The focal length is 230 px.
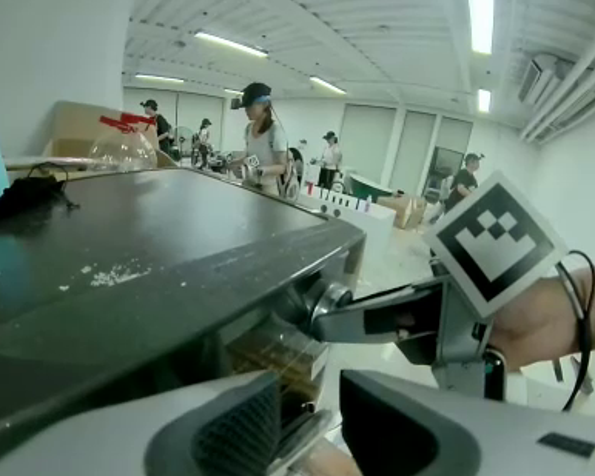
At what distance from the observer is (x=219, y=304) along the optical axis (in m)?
0.13

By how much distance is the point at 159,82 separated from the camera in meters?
4.90

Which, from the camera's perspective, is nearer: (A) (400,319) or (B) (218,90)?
(A) (400,319)

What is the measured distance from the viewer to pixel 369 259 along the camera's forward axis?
119.55 inches

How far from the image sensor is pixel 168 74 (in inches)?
187.04

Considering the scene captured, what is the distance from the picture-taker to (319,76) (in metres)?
4.55

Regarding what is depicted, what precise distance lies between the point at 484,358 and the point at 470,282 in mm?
61

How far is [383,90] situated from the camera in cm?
441.0

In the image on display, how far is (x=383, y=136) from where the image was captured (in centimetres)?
521.9

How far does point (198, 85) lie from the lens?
5.38m

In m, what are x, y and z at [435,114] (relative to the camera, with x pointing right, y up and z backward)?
(3.103, 2.884, -4.525)

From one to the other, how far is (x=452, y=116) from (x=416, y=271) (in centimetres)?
393.9

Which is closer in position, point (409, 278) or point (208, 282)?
point (208, 282)

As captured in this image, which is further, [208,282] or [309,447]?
[309,447]

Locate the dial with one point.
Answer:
(333, 305)

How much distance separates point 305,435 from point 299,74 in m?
5.85

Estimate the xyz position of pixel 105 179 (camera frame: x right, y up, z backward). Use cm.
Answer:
(-39.1, 12.6, -39.7)

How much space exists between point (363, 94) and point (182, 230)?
6143 mm
